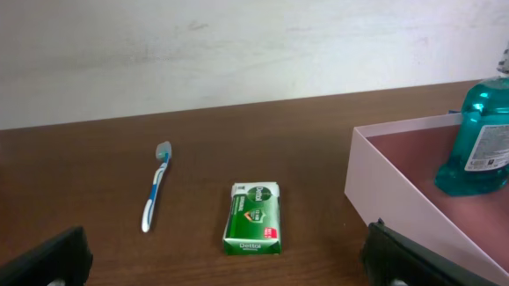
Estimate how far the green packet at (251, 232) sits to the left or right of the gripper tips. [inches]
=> 0.9 inches right
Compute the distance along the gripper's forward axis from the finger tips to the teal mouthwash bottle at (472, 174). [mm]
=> approximately 186 millimetres
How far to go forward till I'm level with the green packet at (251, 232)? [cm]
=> approximately 14.1 centimetres
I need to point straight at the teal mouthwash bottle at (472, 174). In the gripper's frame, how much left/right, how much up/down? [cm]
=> 26.3 centimetres right, 9.5 centimetres down
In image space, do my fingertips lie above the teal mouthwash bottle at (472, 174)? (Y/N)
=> N
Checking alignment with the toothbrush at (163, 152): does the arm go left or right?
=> left
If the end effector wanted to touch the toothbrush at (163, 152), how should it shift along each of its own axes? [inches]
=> 4.1 inches left, 5.9 inches down, 13.2 inches forward
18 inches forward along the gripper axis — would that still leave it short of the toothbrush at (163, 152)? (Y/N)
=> N
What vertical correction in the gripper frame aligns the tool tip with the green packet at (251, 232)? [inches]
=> 5.2 inches down
